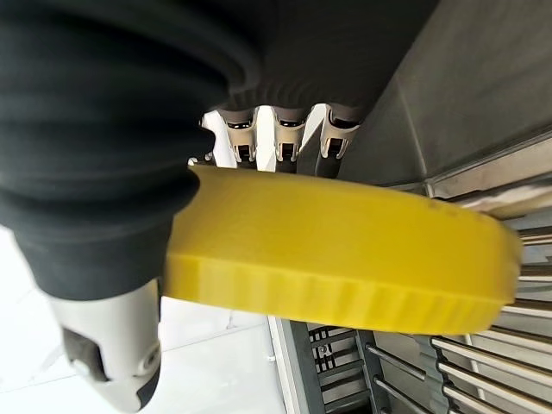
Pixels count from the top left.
Operator: Point (370, 393) is how far from the camera, in m? Leave out the unit.
Robot: 0.282
Operator: Work out how far point (477, 59) is from the camera's viewpoint. Answer in m. Leave out the unit.
Robot: 0.126
Operator: Distance of point (336, 272) from the lens, in m? Leave out the unit.
Robot: 0.090
Operator: Along the viewing direction, how far away is point (530, 106), in m? Leave out the unit.
Robot: 0.115
